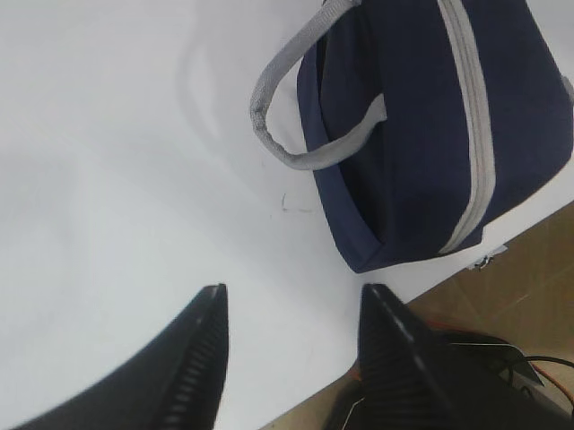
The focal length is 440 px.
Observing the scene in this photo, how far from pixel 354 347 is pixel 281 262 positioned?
4.38 inches

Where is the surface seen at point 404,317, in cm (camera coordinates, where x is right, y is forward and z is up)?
(2.5, 9.6, -2.5)

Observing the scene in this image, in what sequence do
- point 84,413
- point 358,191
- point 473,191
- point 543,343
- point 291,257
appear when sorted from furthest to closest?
1. point 543,343
2. point 291,257
3. point 358,191
4. point 473,191
5. point 84,413

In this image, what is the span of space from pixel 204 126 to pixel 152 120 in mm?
59

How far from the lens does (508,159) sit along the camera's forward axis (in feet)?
0.83

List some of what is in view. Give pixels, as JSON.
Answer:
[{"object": "lunch bag", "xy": [422, 134]}]

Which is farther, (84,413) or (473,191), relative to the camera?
(473,191)

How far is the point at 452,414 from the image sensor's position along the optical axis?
0.06 metres

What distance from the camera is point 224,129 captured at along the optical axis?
0.50 meters

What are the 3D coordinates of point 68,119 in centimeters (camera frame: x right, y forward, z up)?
(-24.2, 49.4, 9.0)

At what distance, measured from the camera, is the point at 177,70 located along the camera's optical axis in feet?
1.70

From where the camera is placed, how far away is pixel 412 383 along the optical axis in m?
0.08

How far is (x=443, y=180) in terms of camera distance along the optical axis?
10.34 inches

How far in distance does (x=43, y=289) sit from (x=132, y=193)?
0.13m

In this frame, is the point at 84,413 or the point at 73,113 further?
the point at 73,113

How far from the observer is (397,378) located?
0.09 m

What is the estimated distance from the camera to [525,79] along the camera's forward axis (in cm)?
24.8

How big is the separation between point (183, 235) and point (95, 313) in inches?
4.44
